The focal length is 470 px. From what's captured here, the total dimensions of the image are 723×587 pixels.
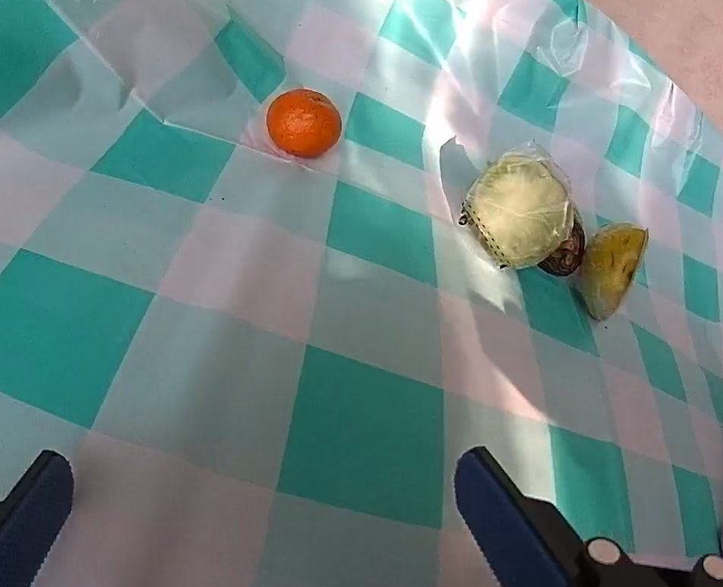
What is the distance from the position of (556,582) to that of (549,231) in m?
0.193

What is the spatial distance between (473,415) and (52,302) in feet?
0.523

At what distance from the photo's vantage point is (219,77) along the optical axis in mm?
239

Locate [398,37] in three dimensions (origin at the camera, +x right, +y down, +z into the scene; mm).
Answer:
(37, -197, 325)

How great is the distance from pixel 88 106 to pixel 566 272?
0.281 metres

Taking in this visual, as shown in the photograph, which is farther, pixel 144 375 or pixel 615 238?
pixel 615 238

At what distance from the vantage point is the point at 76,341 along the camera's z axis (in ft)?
0.412

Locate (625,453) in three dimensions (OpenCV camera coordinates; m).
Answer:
(0.140, 0.077, 0.203)

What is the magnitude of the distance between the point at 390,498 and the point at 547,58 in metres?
0.367

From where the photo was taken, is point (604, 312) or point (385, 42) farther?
point (385, 42)

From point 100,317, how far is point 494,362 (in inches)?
6.31

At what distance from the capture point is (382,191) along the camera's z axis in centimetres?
25.8

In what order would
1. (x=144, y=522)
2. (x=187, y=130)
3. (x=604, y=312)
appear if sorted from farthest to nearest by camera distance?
(x=604, y=312) > (x=187, y=130) > (x=144, y=522)

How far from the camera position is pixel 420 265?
0.226 m

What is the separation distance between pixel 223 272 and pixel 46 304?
0.067 metres

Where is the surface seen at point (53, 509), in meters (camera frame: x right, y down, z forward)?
(-0.069, 0.050, 0.082)

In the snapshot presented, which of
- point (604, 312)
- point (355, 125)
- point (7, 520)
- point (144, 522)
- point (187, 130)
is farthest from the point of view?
point (355, 125)

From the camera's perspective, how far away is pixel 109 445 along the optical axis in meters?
0.111

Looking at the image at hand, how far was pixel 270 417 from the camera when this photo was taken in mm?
139

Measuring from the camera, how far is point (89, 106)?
187mm

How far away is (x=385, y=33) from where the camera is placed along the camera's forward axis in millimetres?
321

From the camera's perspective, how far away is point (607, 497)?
0.178 m

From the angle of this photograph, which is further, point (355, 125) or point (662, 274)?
point (662, 274)
